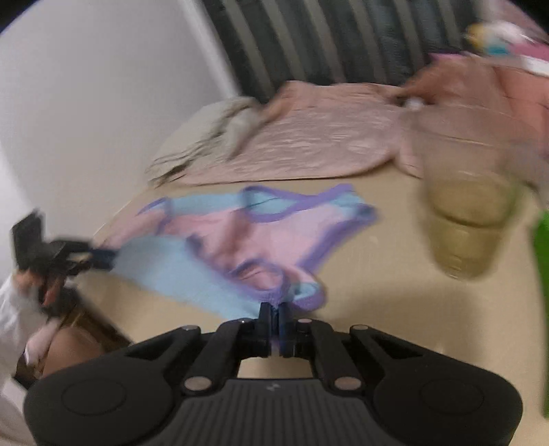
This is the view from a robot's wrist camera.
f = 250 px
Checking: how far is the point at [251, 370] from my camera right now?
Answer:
16 centimeters
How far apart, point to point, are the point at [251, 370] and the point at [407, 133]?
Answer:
35 centimeters
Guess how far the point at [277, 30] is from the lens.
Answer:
61 centimeters
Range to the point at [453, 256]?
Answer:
15 centimeters
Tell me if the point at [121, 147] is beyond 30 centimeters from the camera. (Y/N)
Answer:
Y
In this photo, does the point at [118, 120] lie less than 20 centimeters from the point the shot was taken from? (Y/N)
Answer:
N
